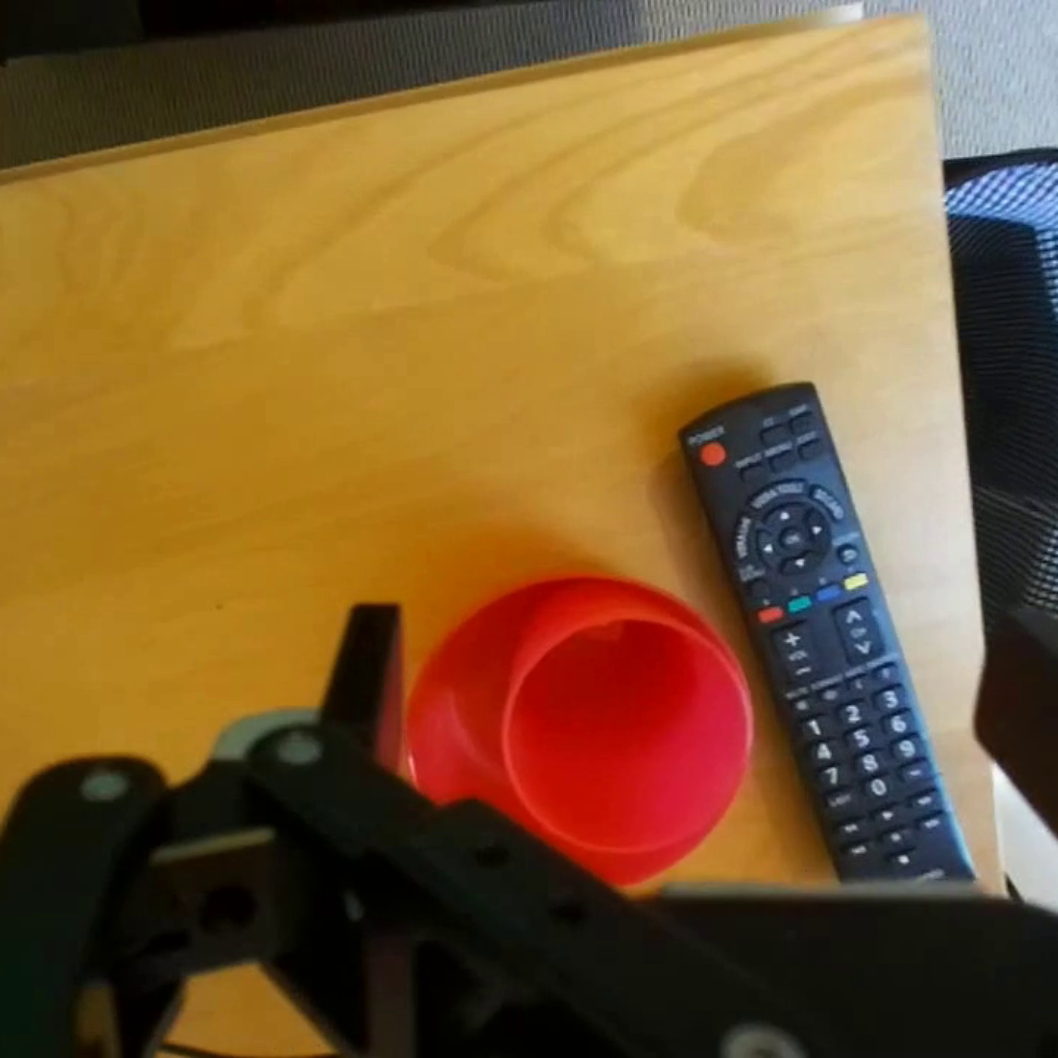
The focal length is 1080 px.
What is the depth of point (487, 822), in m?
0.095
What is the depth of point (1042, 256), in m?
0.758
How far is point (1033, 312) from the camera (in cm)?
77.1
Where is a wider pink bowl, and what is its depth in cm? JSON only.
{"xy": [456, 722], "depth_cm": 36.5}
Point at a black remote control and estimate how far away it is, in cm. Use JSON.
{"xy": [817, 631], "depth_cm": 38.6}
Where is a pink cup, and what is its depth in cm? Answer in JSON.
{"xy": [632, 735], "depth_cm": 36.7}
